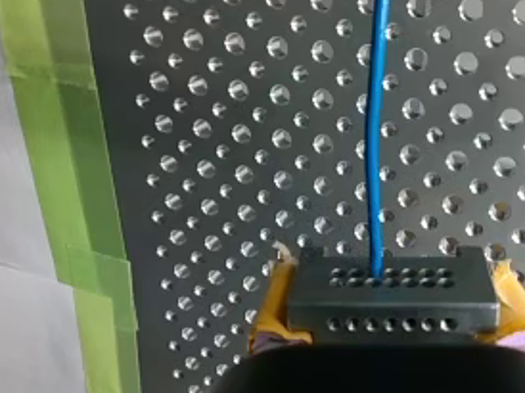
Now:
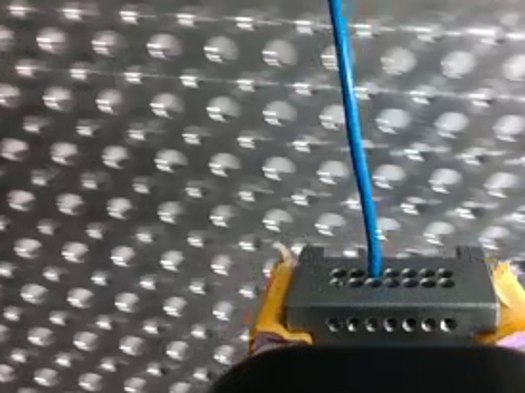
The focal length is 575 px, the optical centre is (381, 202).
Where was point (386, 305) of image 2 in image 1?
moved
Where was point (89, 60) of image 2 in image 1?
out of view
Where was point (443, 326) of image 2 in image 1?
moved
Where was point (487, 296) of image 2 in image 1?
on the gripper
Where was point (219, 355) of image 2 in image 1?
out of view
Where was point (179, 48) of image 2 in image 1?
out of view
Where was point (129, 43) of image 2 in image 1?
out of view
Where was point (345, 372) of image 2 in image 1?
on the gripper
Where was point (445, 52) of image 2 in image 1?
out of view
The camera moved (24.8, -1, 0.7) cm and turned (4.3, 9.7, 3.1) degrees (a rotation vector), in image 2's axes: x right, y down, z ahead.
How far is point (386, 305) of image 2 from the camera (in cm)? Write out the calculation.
Same point in image 1: it moved, so can't triangulate
Estimated depth ~ 10.7 cm
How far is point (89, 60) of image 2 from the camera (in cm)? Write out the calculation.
Same point in image 1: out of view, so can't triangulate
Estimated depth ~ 20.2 cm
